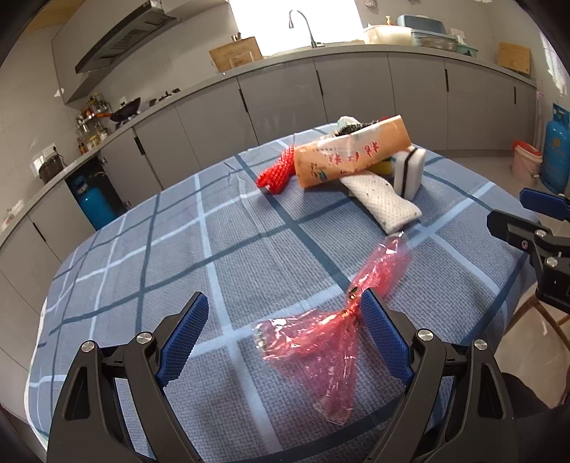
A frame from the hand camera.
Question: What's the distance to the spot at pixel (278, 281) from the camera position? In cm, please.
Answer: Approx. 19.8 cm.

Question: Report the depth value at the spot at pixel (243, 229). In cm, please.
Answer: Approx. 27.1 cm.

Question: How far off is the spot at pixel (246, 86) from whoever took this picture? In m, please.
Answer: Approx. 1.005 m.

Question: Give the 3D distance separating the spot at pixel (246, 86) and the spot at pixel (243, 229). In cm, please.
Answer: Approx. 109.5 cm.

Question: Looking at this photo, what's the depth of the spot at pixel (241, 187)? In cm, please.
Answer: Approx. 35.7 cm.

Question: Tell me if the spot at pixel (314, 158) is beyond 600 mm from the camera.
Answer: No.

